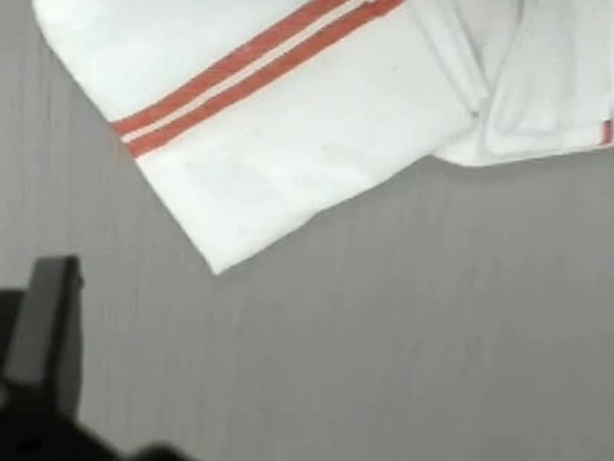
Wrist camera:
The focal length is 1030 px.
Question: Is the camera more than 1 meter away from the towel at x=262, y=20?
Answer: no

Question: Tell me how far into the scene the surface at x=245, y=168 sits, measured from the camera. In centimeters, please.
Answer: 48.4 centimeters

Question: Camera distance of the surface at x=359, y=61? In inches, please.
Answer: 18.8 inches

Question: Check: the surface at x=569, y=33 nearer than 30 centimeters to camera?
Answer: no

